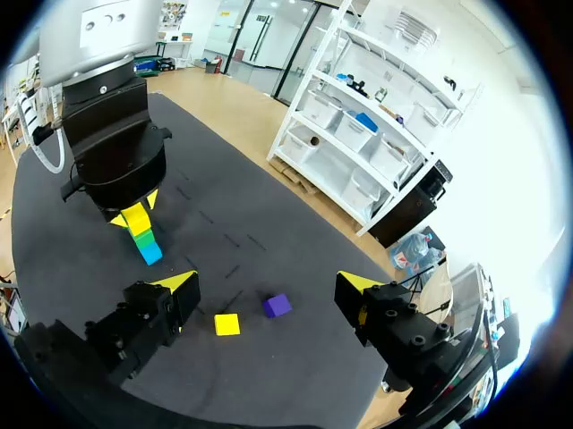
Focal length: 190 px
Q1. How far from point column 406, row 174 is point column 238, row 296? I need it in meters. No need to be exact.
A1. 1.7 meters.

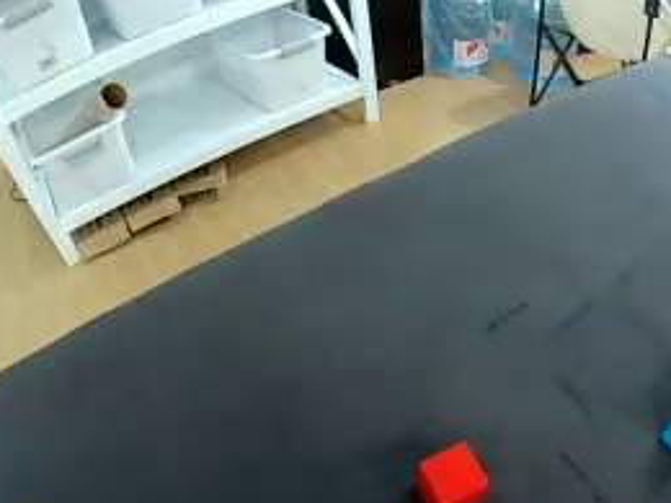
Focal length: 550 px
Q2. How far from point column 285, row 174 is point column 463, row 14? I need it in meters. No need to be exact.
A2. 0.9 meters.

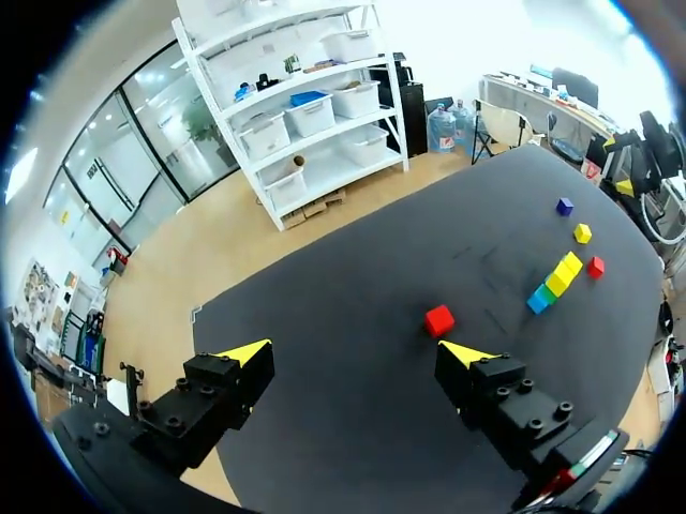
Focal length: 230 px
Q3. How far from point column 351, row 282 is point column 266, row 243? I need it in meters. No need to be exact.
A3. 1.3 meters.

